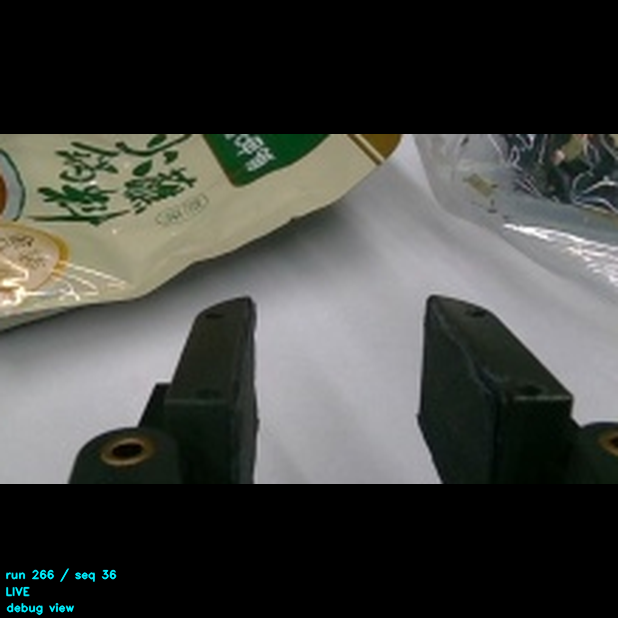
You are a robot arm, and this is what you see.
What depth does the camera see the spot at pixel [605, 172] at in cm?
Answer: 17.8 centimeters
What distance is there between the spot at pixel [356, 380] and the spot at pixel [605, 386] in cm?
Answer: 6.2 centimeters
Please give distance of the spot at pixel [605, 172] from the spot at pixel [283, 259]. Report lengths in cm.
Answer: 9.7 centimeters
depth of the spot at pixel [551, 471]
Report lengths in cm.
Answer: 7.3 centimeters
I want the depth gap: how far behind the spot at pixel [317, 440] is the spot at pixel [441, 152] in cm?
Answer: 5.5 centimeters
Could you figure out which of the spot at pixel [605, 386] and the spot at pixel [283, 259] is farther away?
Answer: The spot at pixel [283, 259]
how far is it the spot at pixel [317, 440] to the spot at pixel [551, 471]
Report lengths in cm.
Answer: 8.4 centimeters
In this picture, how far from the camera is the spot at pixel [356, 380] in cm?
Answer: 16.1 centimeters
